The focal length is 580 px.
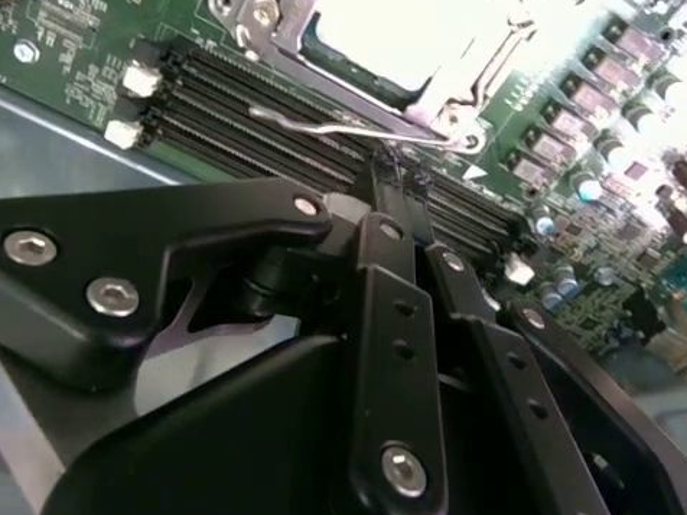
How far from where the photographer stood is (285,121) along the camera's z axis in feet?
0.641

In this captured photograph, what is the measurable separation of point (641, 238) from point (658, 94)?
0.200 feet

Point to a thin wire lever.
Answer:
[348, 130]

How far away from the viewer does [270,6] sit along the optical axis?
0.554 feet

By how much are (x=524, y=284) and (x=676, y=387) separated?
6.5 cm

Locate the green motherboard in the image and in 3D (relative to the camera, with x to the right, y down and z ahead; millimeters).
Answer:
(100, 16), at (-78, -77, 179)

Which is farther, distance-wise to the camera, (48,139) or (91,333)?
(48,139)

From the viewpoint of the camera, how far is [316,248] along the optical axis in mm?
109

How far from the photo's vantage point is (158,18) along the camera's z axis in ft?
0.585

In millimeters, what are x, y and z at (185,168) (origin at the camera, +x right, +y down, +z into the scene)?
(-58, -33, 207)

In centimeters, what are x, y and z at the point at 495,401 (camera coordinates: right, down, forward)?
(2.2, 2.1, 8.4)

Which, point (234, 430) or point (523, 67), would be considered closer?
point (234, 430)

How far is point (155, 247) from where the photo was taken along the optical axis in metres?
0.083

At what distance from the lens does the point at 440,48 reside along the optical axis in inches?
6.84

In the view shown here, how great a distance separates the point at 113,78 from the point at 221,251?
0.415ft

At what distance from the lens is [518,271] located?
0.209 metres

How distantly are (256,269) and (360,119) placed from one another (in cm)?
10.5

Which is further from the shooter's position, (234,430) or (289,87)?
(289,87)

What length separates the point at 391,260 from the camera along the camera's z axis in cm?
10.8
